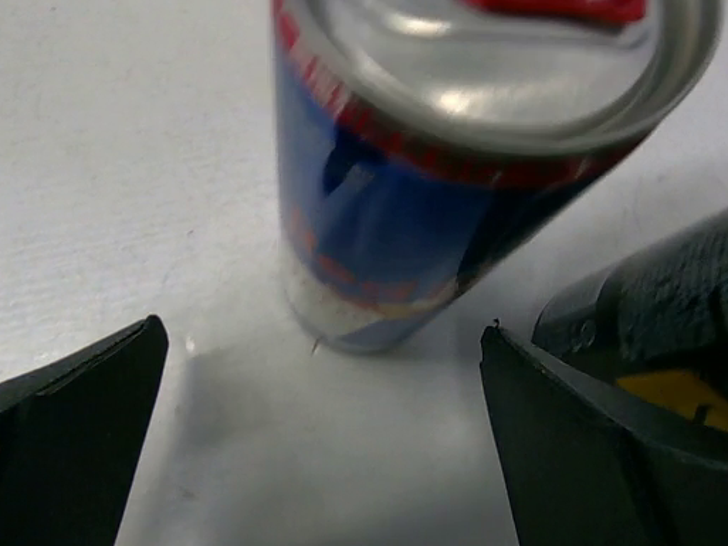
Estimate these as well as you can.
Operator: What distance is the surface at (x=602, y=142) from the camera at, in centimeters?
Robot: roughly 6.1 centimeters
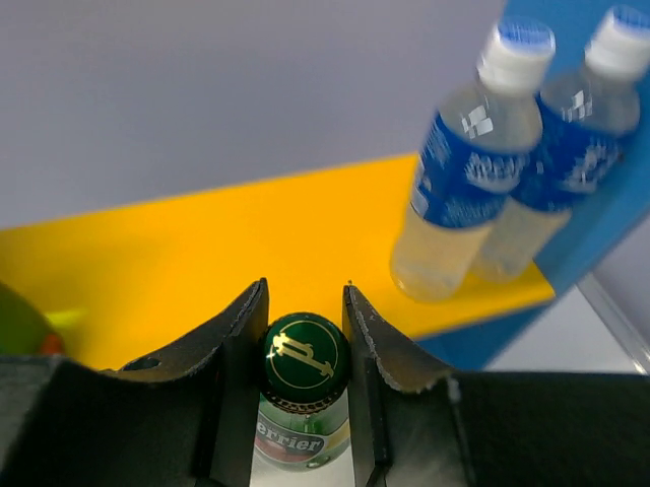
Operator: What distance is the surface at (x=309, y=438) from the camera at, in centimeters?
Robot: roughly 14.1 centimeters
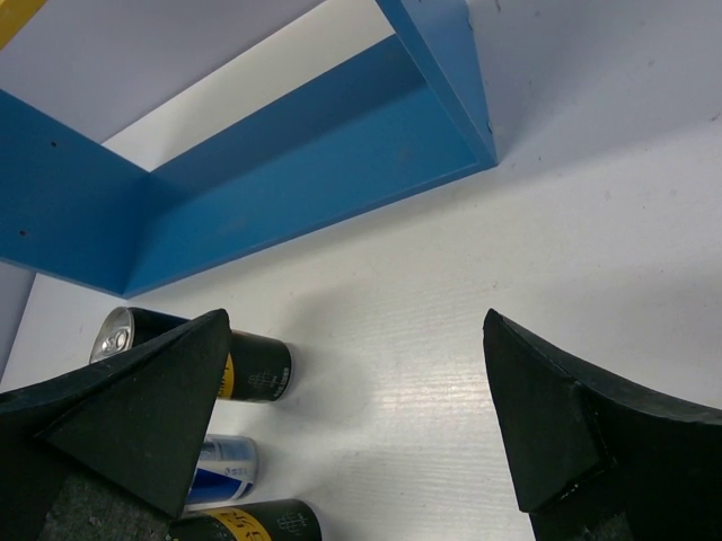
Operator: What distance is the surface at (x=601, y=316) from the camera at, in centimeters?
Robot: roughly 27.6 centimeters
